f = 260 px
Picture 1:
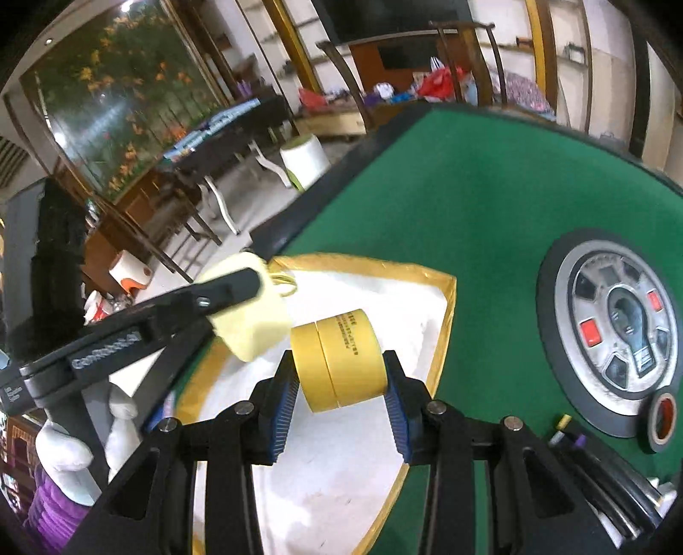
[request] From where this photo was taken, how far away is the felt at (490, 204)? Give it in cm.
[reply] It's about 26.4 centimetres away.
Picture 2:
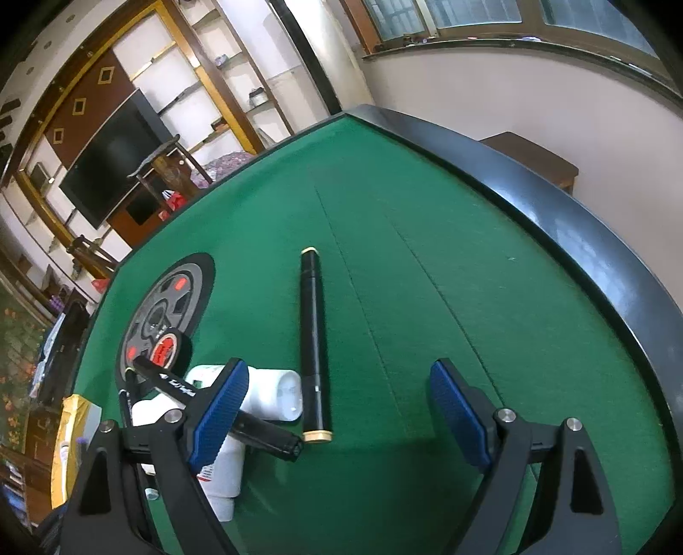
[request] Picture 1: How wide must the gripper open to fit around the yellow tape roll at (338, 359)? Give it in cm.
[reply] Somewhere near 3.5 centimetres.
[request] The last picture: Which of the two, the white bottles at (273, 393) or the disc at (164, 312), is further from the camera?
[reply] The disc is further away.
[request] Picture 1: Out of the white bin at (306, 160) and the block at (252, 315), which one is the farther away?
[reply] The white bin is the farther one.
